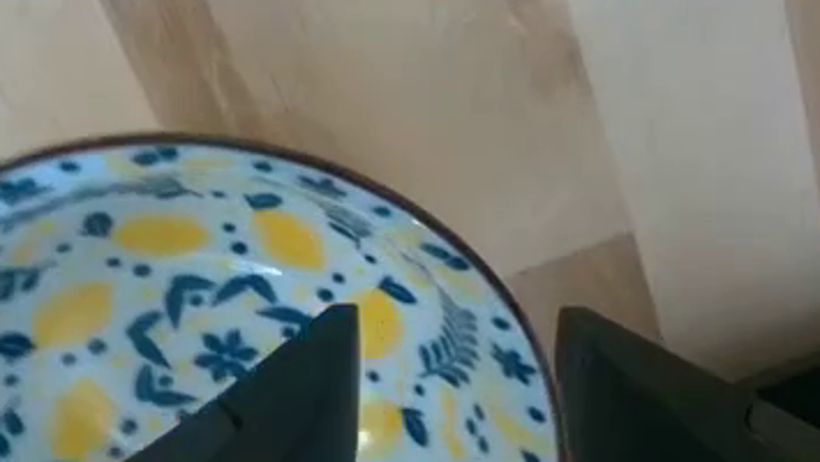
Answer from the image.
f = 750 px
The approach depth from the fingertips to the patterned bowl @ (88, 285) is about 0.034 m.
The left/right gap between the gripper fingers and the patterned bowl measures 0.068 m left.
